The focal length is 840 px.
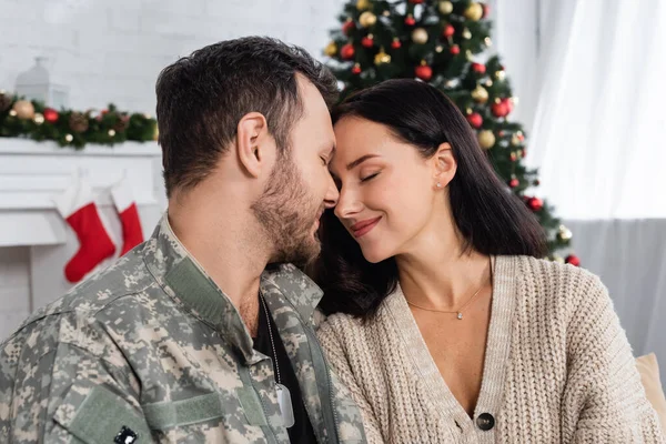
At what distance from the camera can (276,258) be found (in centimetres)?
164

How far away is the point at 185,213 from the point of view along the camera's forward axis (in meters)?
1.52

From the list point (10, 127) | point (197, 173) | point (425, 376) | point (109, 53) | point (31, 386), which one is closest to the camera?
point (31, 386)

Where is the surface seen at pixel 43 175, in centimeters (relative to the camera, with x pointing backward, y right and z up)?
(-331, -115, 18)

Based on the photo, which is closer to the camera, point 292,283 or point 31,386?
point 31,386

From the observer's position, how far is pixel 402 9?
147 inches

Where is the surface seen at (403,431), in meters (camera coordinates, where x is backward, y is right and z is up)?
(-1.77, 0.15, -0.44)

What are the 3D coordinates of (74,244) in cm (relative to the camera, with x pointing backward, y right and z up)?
(-343, -106, -9)

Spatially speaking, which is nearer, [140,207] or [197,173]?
[197,173]

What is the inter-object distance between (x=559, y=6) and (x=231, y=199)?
11.0ft

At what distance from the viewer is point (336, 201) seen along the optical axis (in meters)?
1.79

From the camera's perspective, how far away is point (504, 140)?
3.43 metres

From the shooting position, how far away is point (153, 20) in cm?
415

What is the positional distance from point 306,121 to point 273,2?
314cm

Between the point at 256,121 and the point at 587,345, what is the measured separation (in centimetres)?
81

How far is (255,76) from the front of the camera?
1546 mm

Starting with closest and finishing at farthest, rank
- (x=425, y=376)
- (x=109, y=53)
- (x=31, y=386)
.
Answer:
1. (x=31, y=386)
2. (x=425, y=376)
3. (x=109, y=53)

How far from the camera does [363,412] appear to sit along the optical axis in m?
1.78

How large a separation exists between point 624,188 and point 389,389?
2.56 metres

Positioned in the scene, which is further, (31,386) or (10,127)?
(10,127)

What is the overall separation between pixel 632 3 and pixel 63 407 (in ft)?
11.6

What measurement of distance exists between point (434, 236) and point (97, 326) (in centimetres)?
86

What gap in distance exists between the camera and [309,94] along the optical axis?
5.28 feet
